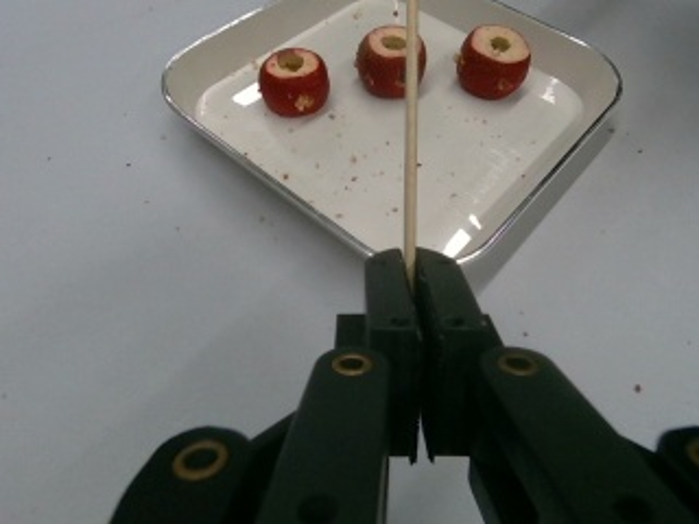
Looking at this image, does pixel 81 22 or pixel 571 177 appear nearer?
pixel 571 177

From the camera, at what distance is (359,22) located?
23.8cm

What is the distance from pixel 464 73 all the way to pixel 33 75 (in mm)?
194

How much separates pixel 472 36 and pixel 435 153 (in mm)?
56

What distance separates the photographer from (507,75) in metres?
0.195

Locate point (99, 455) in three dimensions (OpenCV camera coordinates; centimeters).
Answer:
(-6.9, 5.3, 13.0)

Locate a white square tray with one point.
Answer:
[562, 147]

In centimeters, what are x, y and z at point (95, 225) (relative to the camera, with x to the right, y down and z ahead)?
(-9.2, -1.3, 17.2)

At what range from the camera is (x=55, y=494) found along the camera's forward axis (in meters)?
0.125

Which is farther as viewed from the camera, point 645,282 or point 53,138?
point 53,138

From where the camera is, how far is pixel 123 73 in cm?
21.8

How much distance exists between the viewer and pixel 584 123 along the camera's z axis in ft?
0.658

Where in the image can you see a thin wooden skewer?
[409,132]

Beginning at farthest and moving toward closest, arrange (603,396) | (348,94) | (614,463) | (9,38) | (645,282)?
(9,38) → (348,94) → (645,282) → (603,396) → (614,463)

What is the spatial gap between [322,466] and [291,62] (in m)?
0.182

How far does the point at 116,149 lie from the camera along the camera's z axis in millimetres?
192

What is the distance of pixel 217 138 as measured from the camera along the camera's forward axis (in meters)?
0.171

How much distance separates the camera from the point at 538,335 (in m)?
0.151

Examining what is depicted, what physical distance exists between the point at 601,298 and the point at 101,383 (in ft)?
0.533
